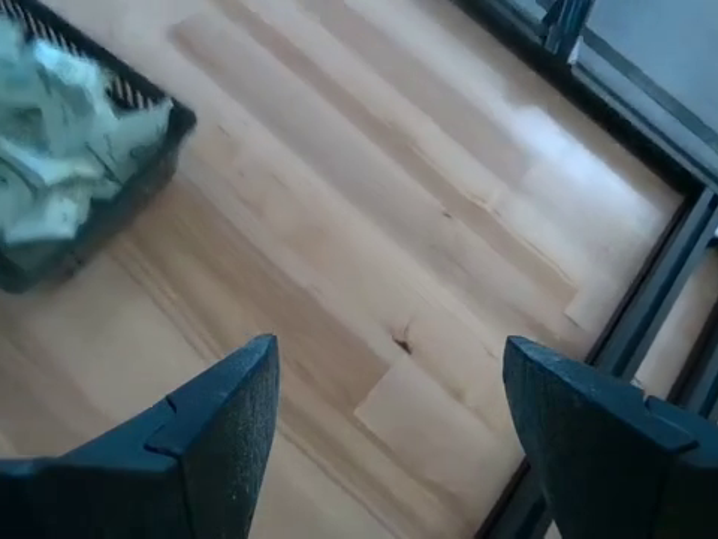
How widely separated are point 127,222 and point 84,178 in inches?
1.86

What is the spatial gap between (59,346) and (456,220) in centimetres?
23.2

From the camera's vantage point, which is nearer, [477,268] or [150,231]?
[150,231]

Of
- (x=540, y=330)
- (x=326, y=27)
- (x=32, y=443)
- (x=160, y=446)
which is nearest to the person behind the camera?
(x=160, y=446)

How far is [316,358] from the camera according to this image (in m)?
0.26

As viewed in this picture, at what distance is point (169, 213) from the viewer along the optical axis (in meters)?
0.27

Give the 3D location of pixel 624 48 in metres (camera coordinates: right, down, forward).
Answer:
(0.940, -0.781, 1.713)

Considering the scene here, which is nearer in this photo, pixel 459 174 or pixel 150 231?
pixel 150 231

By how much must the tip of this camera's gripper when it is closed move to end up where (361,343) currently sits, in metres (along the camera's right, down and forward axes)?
(-0.008, 0.022, 0.160)

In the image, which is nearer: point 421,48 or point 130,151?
point 130,151

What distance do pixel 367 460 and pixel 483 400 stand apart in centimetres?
7.4

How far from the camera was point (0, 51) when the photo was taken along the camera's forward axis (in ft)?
0.70

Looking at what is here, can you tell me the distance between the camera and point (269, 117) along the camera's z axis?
0.30m

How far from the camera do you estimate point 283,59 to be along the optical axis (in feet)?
1.04

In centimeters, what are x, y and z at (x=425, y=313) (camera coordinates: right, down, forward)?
(3.9, 2.6, 28.3)

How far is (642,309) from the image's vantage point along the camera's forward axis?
0.30 meters

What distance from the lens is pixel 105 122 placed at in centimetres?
21.7

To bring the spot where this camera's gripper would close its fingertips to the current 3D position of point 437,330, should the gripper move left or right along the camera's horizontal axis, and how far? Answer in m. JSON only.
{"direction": "right", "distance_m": 0.036}

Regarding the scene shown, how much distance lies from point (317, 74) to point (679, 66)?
1.95m

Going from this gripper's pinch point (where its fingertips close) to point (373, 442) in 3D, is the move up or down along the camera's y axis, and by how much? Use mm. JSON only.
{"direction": "down", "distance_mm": 72}

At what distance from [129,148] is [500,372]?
0.750 ft

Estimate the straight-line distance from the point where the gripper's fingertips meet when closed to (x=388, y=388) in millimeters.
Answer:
162

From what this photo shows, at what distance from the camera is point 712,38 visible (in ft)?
6.02

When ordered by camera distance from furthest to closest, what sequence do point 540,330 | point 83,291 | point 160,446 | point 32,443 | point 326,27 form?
point 326,27
point 540,330
point 83,291
point 32,443
point 160,446

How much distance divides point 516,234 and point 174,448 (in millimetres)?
286

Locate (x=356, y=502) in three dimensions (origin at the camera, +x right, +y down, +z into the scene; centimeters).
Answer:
(-0.1, 11.7, 24.2)

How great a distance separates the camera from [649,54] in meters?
1.73
